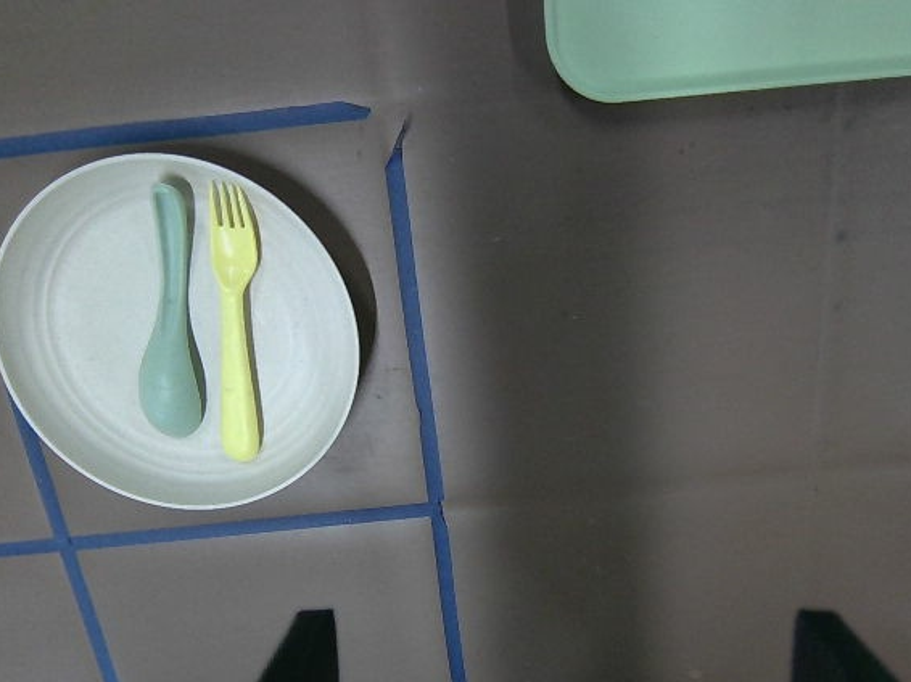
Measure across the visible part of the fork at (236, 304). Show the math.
Physical span: about 16.1 cm
Endpoints: (230, 184), (246, 461)
Span in pixels = sqrt((246 - 230)^2 + (461 - 184)^2) = 277 px
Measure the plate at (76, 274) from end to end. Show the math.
Physical span: about 20.2 cm
Endpoints: (2, 245), (344, 417)
Span in pixels = sqrt((344 - 2)^2 + (417 - 245)^2) = 383 px
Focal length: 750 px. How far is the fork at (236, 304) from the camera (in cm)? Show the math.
Distance = focal length * physical span / span in pixels = 750 * 16.1 / 277 = 43.6 cm
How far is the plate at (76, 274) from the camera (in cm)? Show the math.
Distance = focal length * physical span / span in pixels = 750 * 20.2 / 383 = 39.6 cm
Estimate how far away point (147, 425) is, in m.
0.456
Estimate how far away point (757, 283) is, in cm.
43.6
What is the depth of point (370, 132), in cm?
40.4
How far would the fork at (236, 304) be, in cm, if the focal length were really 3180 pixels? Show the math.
Distance = focal length * physical span / span in pixels = 3180 * 16.1 / 277 = 184.8 cm
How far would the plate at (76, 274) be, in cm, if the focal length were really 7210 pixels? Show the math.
Distance = focal length * physical span / span in pixels = 7210 * 20.2 / 383 = 380.3 cm
